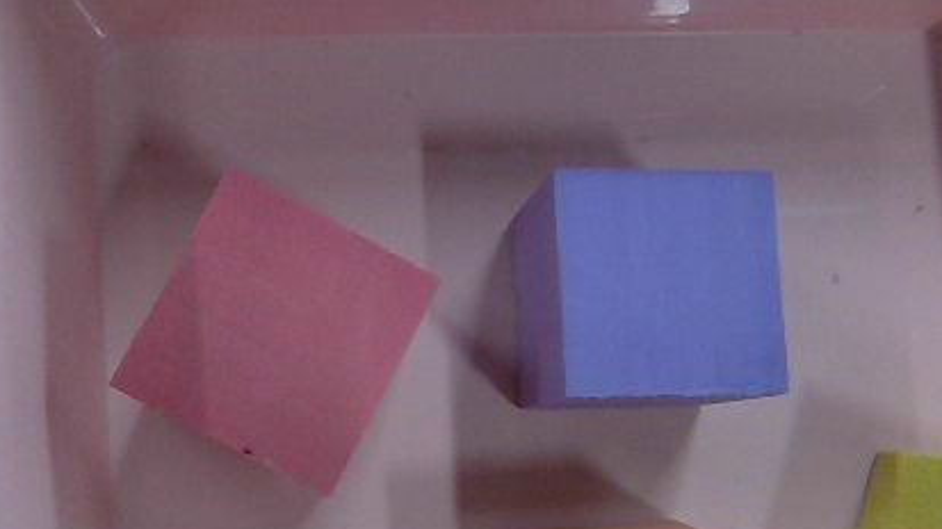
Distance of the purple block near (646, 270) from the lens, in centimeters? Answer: roughly 28.4 centimeters
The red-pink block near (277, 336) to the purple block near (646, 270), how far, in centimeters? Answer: roughly 9.9 centimeters
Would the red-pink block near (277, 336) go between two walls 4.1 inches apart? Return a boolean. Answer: true
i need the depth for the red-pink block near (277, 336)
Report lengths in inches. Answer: roughly 10.7 inches
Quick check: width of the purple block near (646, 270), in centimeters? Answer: roughly 7.5 centimeters
